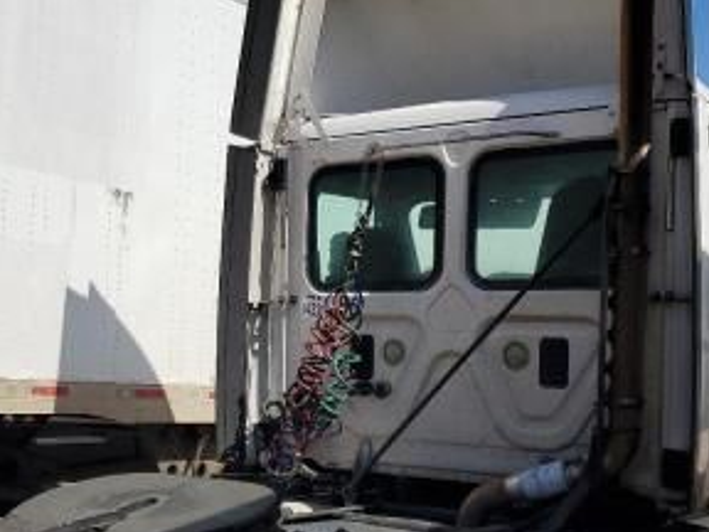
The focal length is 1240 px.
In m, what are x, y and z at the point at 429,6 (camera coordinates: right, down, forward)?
(0.37, -1.29, 6.39)

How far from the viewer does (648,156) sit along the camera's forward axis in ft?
17.4

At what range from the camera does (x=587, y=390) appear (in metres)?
5.43

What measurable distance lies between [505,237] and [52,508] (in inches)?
103

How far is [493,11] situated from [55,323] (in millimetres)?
3286

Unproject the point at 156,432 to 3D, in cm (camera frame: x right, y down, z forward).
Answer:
(-144, 120, 884)

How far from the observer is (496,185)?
5.76 m

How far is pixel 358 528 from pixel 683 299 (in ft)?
5.65

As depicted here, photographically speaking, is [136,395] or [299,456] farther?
[136,395]

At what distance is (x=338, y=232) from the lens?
20.2 feet

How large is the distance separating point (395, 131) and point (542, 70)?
803mm

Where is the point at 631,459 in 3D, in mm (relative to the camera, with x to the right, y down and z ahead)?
(1162, 814, 5208)

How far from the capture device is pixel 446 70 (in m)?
6.42

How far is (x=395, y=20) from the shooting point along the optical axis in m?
6.47

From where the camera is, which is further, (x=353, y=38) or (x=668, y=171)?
(x=353, y=38)

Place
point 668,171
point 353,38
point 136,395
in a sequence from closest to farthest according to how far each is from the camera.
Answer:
point 668,171 → point 353,38 → point 136,395

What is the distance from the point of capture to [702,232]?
531cm

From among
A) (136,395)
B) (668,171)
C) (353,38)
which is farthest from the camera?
(136,395)

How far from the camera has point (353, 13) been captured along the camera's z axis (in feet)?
21.3

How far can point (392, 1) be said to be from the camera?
644cm

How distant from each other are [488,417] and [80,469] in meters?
3.84

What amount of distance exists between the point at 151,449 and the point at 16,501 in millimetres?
1072
